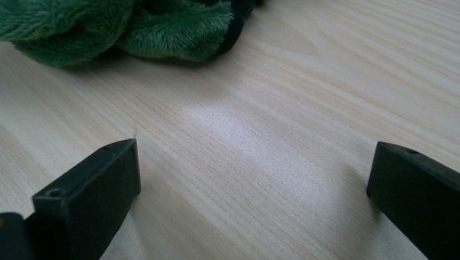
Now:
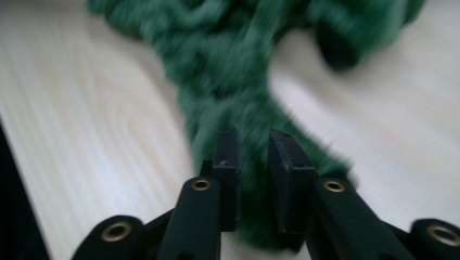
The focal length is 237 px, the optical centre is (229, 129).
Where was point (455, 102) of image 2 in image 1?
[370, 89]
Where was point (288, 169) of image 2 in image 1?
on the gripper
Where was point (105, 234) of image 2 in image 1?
on the gripper
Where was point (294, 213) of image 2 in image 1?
moved
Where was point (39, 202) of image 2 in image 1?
out of view
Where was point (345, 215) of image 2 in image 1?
on the gripper
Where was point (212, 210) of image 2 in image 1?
on the gripper
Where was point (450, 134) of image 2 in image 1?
[371, 130]
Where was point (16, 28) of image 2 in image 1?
out of view
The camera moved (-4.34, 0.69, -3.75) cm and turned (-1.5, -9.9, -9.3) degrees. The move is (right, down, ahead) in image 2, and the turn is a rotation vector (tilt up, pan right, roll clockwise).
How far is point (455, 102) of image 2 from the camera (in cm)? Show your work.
Match in image 1: (370, 89)
Lens distortion: small
With the camera's turn undone = (370, 89) rotated by (1.5, 9.9, 9.3) degrees = (439, 107)
Shift in x = 439 − 455 = -16 px
Pixels from centre = 439 − 229 = 210 px
Depth = (focal length × move right − pixels from centre × move ahead) / shift = (237 × (-4.34) − 210 × (-3.75)) / (-16) = (-1028.58 − (-787.5)) / (-16) = -241.08 / (-16) = 15.1 cm
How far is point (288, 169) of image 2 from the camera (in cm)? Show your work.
Match in image 1: it moves with the camera, so can't triangulate
Depth by eye ≈ 6.9 cm
